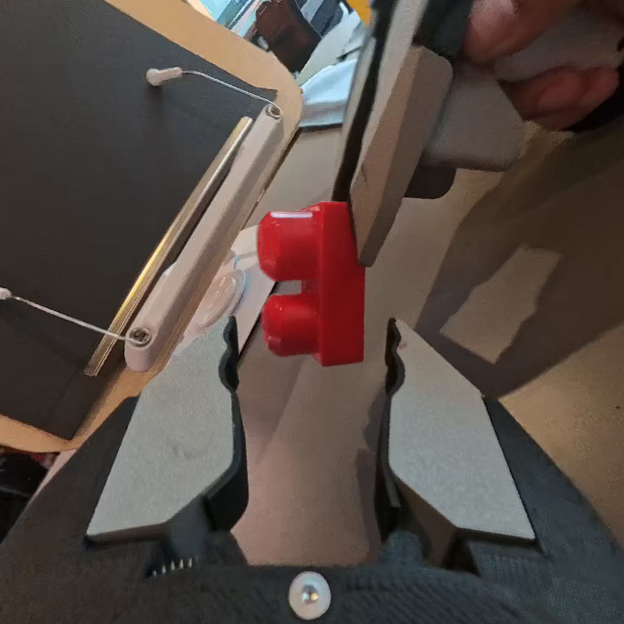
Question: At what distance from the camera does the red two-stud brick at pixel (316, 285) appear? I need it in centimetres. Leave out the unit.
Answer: 14.0

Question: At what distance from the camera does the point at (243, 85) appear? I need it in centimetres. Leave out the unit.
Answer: 29.9

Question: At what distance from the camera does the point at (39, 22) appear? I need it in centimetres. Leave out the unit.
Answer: 27.1

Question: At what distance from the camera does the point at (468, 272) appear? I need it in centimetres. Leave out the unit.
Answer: 19.1

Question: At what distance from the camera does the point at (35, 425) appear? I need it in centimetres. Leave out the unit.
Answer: 18.3

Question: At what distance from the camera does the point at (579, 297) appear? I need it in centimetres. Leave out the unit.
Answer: 14.5

